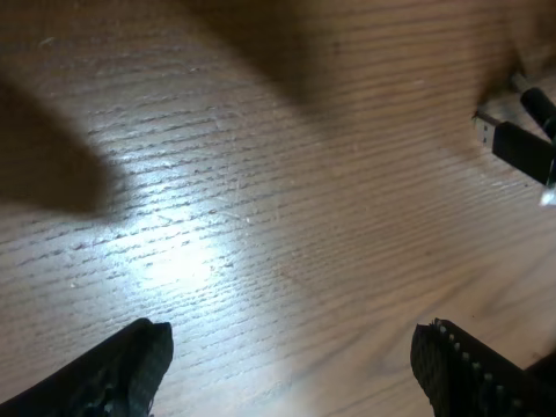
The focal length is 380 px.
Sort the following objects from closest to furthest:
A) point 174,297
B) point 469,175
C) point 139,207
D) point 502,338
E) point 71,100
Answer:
point 71,100 < point 139,207 < point 174,297 < point 469,175 < point 502,338

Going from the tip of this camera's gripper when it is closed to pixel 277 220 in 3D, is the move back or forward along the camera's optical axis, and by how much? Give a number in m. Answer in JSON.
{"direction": "forward", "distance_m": 0.045}

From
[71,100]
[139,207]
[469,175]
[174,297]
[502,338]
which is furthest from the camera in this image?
[502,338]

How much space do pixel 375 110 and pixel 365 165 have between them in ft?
0.07

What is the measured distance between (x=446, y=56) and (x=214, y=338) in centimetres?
14.3

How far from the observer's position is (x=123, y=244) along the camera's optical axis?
0.390 feet

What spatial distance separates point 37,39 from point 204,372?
0.14 metres

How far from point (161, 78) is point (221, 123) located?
0.02 metres

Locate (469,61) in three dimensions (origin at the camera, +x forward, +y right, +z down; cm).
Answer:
(14.1, 7.4, -5.7)

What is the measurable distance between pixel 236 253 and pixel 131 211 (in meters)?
0.04

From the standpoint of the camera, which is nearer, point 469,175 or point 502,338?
point 469,175

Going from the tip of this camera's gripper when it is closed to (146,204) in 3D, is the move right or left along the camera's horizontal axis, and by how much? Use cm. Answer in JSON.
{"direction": "left", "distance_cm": 4.3}

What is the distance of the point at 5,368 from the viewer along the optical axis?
0.404 feet

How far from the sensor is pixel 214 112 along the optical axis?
0.11 m

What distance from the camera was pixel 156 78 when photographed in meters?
0.10

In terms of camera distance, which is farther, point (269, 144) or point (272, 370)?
point (272, 370)

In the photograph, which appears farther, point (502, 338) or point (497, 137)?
point (502, 338)

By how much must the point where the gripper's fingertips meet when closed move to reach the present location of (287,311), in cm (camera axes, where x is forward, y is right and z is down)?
(7.2, 0.1, 1.2)

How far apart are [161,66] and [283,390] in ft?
0.55

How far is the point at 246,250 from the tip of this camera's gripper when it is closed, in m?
0.05

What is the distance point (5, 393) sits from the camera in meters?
0.13

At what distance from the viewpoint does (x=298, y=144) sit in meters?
0.13

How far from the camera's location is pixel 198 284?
139 mm

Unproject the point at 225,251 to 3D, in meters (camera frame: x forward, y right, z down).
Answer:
(0.137, -0.019, 0.016)

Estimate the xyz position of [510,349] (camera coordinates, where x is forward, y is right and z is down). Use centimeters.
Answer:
(32.0, 20.4, 12.4)

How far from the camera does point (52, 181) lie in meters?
0.10

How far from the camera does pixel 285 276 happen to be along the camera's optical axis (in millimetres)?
156
